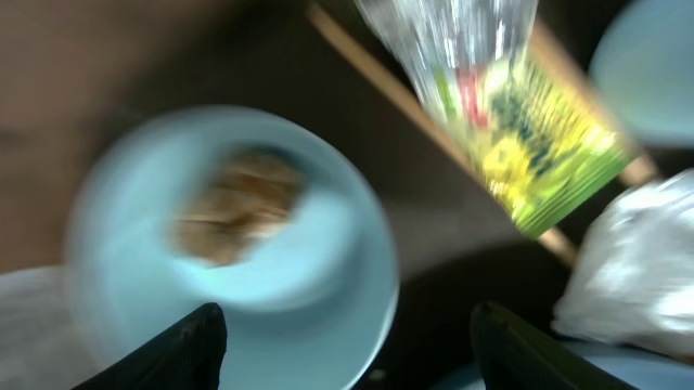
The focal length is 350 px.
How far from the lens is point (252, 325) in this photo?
0.579 feet

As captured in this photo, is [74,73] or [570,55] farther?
[74,73]

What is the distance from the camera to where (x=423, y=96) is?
147 mm

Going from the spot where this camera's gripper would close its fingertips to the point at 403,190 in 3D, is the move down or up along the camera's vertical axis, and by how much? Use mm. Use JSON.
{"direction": "up", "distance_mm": 36}

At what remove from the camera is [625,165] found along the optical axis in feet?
0.492

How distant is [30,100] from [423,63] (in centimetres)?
20.5

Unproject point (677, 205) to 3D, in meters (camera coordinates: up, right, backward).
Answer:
(-0.004, 0.129, -0.137)

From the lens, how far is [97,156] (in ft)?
0.600

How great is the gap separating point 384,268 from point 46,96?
0.199m

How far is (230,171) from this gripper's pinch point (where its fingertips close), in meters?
0.087

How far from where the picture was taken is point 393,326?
6.74 inches

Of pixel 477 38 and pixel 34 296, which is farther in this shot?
pixel 34 296

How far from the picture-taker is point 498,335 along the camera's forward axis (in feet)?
0.270

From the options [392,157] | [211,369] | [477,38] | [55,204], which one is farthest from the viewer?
[55,204]

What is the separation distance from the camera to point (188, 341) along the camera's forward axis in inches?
3.03

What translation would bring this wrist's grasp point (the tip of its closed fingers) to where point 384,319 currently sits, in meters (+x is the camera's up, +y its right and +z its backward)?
(-0.022, 0.017, -0.064)

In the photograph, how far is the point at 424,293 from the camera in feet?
0.552

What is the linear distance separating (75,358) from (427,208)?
0.193 meters

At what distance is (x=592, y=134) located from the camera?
14.9cm

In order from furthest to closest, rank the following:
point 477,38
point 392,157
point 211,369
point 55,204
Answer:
1. point 55,204
2. point 392,157
3. point 477,38
4. point 211,369

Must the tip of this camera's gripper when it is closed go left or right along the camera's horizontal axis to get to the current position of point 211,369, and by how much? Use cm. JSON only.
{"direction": "left", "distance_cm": 3.5}

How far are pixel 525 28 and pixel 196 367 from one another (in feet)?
0.532

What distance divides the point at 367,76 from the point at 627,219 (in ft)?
0.410

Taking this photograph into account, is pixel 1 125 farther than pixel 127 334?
Yes

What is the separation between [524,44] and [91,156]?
8.49 inches

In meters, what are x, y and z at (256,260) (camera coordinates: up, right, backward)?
(-0.032, -0.046, -0.173)

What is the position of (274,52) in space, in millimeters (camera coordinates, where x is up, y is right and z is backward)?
(69, -36, -169)
